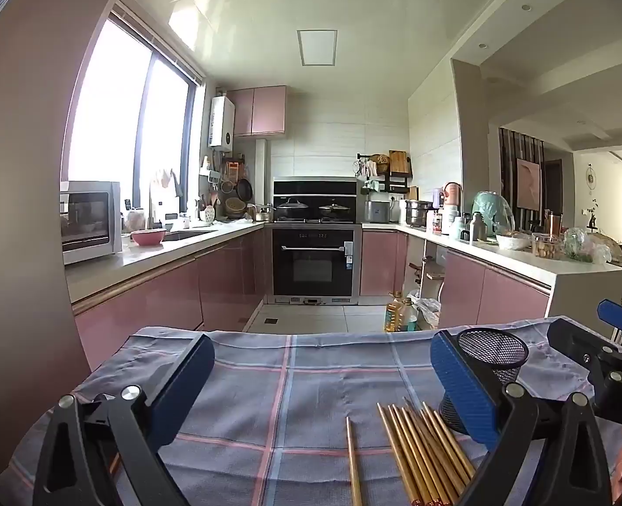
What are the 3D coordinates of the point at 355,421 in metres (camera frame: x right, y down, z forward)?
(0.048, 0.188, 0.257)

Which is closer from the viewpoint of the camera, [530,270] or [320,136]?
[530,270]

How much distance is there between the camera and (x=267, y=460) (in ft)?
0.648

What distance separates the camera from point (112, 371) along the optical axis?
11.18 inches

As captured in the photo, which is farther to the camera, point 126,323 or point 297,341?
point 126,323

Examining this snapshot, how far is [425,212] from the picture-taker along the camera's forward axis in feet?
6.904

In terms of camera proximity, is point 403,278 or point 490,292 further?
point 403,278

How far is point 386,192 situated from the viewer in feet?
9.453

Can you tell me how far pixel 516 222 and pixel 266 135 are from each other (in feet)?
11.222

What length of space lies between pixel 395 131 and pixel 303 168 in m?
1.161

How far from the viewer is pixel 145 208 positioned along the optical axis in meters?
1.471

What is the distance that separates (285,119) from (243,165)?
70.6 centimetres

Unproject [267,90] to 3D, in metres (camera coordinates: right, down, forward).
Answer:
(-0.484, -1.761, 2.533)

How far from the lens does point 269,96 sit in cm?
254.4

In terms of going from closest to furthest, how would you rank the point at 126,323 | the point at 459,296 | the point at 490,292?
the point at 126,323 < the point at 490,292 < the point at 459,296

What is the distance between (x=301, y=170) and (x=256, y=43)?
152.4cm

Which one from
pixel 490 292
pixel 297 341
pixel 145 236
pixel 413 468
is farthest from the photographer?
pixel 145 236

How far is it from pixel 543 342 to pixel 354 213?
8.091 feet

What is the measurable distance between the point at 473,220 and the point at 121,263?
162.1 cm

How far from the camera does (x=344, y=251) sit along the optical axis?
249.0cm

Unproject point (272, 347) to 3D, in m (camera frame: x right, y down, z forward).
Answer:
(-0.064, 0.154, 0.421)

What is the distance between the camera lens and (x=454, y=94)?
5.233 feet

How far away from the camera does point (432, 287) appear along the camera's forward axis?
5.666 feet
